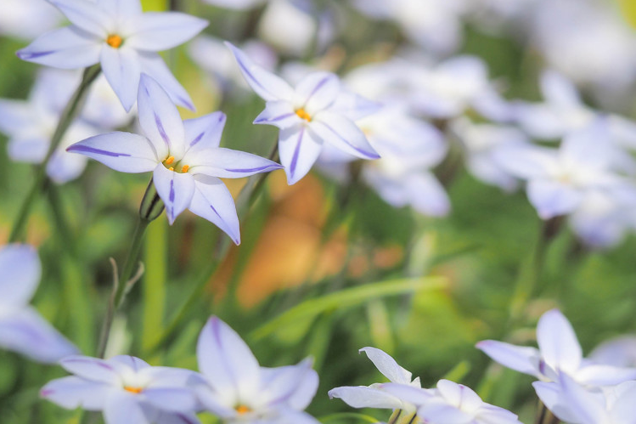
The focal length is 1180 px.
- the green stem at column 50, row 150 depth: 23.0 centimetres.
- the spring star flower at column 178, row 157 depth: 21.6 centimetres.
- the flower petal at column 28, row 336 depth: 18.6 centimetres.
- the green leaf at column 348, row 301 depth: 25.7 centimetres.
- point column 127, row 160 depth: 20.6 centimetres.
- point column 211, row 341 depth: 19.8 centimetres.
